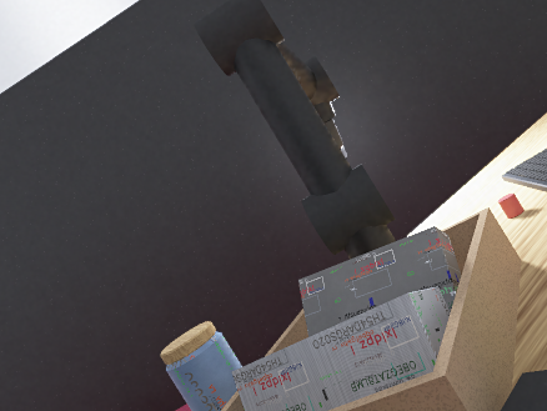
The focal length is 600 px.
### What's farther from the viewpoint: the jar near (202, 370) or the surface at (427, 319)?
It would be the jar near (202, 370).

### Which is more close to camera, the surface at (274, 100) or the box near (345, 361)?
The box near (345, 361) is closer to the camera.

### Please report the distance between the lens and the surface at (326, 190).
Its depth is about 86.2 centimetres.

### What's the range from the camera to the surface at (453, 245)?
Looks like 73.6 centimetres.

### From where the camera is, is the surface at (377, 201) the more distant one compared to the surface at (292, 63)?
nope

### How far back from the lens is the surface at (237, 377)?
Somewhere near 58.1 centimetres.

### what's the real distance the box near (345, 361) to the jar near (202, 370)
The distance is about 23.9 centimetres.

